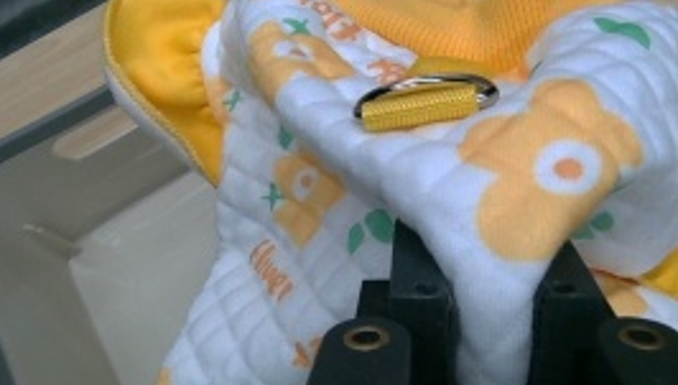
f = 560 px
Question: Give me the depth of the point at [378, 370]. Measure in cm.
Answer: Around 6.3 centimetres

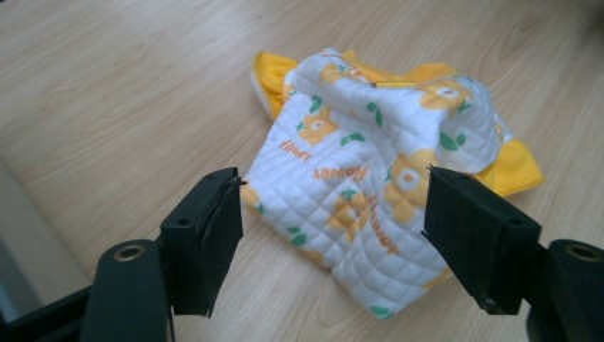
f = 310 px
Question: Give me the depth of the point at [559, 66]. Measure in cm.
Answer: Around 26.1 centimetres

